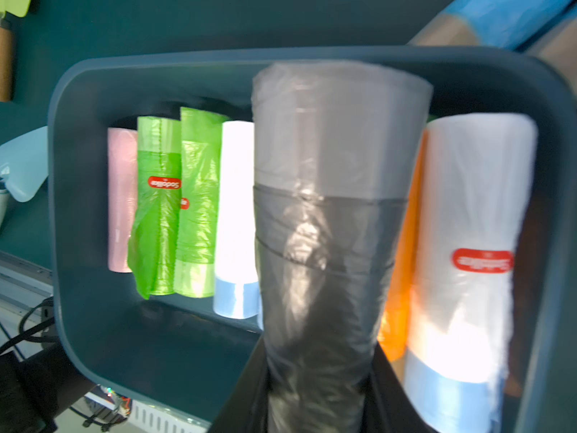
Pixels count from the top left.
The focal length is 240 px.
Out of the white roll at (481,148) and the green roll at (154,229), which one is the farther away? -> the green roll
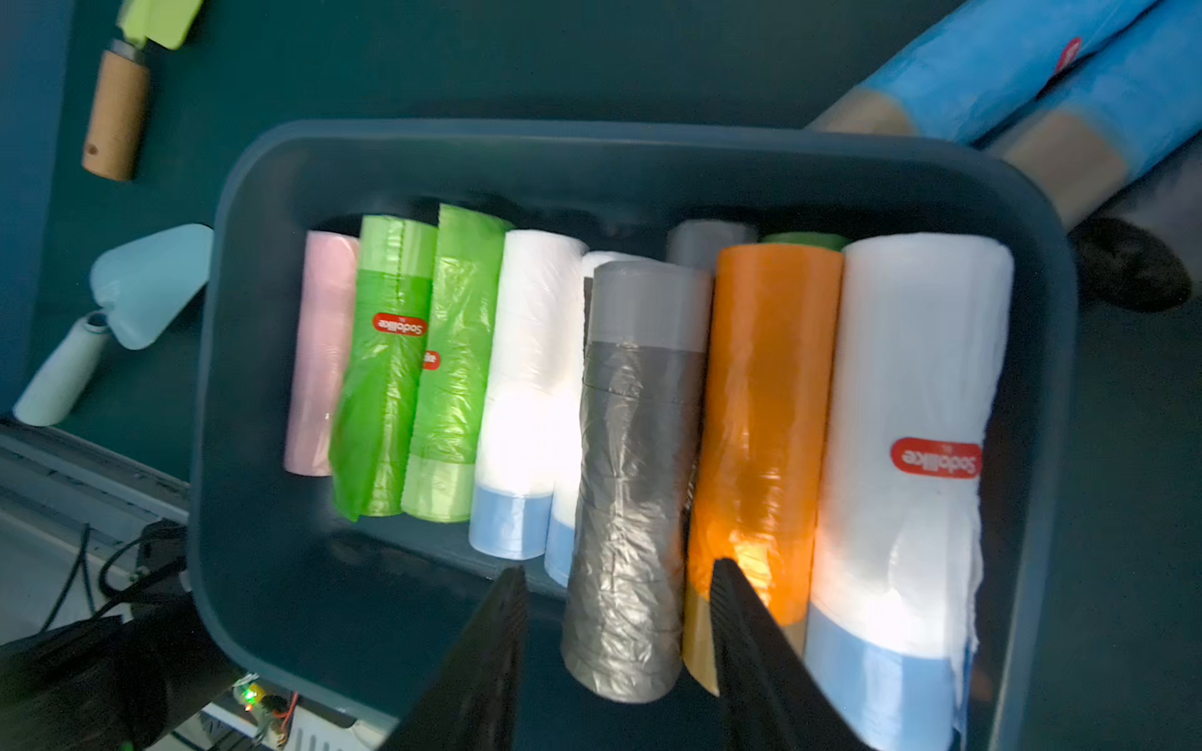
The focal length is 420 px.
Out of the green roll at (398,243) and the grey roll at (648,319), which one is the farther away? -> the green roll
